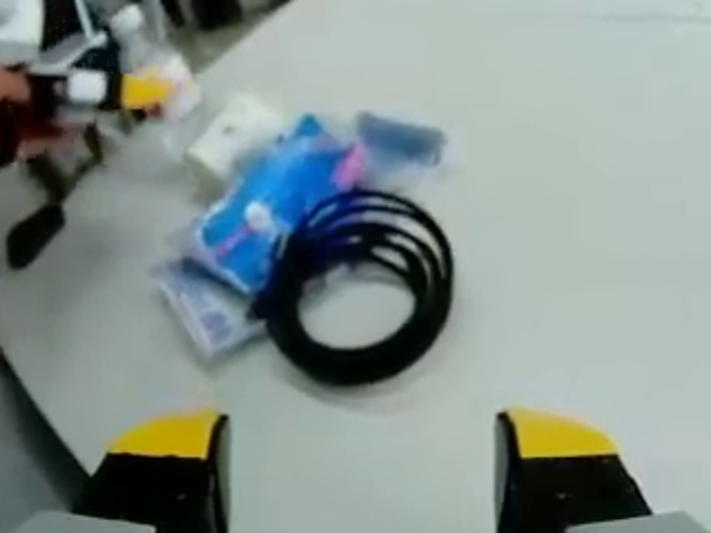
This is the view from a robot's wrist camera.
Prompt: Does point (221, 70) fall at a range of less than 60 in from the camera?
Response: Yes.

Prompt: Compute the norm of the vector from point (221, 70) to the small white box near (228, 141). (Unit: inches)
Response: Roughly 14.6 in.

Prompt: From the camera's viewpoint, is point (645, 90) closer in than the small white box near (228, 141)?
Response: Yes.

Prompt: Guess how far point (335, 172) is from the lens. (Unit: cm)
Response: Roughly 32.2 cm.

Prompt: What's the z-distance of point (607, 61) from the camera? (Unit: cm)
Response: Roughly 34.0 cm.

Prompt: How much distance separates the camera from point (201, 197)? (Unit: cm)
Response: Roughly 41.6 cm.

